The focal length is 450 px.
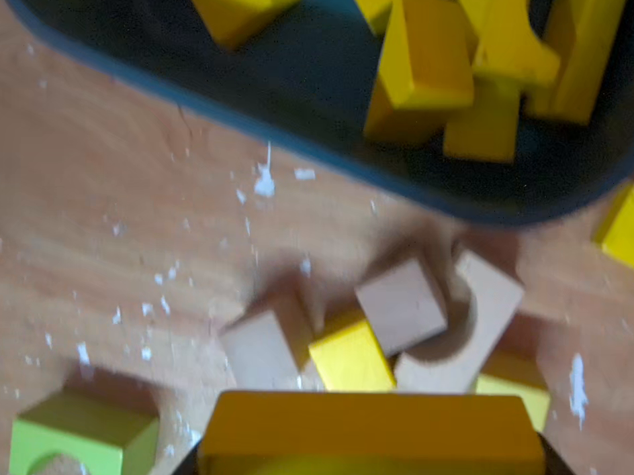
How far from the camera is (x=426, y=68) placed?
15.8 cm

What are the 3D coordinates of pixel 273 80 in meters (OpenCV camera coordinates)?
(-0.019, -0.069, 0.213)

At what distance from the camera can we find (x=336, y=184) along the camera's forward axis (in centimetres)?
21.9

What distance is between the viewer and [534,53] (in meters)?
0.14

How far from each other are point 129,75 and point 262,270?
0.11m

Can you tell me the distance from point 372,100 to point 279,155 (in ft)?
0.20

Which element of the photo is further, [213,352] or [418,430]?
[213,352]

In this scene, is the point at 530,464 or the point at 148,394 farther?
the point at 148,394

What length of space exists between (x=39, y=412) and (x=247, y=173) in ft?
0.51

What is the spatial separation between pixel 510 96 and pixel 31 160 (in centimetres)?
25.0

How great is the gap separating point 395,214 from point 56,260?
0.19m

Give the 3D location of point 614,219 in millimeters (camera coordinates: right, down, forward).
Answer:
(125, -7, 174)

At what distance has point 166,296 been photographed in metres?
0.25

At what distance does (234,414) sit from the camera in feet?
0.29

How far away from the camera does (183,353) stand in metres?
0.26

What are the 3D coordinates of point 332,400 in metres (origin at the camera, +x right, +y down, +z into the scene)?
(0.003, 0.028, 0.087)

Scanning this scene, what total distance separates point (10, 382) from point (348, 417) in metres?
0.28

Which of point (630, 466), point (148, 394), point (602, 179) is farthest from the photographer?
point (148, 394)

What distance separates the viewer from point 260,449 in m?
0.08

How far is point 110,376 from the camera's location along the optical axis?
0.887 feet

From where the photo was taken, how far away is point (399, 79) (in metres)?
0.16

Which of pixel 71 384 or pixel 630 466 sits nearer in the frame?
pixel 630 466

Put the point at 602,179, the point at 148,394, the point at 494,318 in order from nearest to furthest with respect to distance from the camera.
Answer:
the point at 602,179 < the point at 494,318 < the point at 148,394
